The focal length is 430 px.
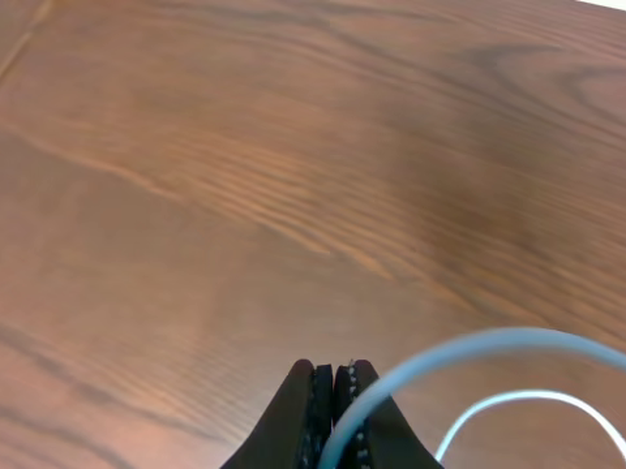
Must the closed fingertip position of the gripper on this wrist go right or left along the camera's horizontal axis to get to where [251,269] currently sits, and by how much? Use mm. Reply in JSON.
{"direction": "left", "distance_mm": 61}

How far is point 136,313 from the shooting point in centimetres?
40.9

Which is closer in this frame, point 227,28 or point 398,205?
point 398,205

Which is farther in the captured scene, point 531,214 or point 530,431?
point 531,214

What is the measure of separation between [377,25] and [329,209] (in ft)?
0.718

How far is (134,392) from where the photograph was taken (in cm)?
38.7

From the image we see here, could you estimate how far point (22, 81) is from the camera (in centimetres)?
51.7

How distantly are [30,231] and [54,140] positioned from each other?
0.107 metres

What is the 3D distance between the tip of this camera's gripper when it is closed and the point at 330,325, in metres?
0.285

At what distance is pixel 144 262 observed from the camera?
0.423 metres

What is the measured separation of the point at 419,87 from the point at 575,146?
0.160 m

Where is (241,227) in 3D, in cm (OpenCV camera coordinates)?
(-6.9, -0.7, 41.7)

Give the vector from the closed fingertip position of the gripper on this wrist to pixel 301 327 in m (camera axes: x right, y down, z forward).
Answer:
(-0.013, 0.049, 0.284)

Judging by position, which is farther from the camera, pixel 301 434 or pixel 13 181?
pixel 13 181

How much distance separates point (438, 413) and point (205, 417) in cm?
19.9

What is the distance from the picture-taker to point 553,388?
13.06 inches

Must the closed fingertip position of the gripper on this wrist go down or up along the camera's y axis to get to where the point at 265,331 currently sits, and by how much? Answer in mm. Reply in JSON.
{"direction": "down", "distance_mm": 54}

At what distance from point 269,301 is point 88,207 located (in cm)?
22.3

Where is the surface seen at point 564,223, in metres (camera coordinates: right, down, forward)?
(0.225, -0.010, 0.367)

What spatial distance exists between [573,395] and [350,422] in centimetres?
34.2

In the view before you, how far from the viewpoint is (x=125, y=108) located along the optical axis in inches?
18.97

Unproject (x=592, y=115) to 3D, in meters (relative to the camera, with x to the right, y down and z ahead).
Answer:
(0.269, -0.115, 0.392)

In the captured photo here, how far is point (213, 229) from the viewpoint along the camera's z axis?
421 millimetres

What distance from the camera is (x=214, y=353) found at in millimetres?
386

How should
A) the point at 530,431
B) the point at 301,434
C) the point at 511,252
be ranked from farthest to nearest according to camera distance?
the point at 511,252 > the point at 530,431 > the point at 301,434

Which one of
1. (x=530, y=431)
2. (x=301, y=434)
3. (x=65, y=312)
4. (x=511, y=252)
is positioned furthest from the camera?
(x=65, y=312)

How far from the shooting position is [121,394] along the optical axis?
1.277ft
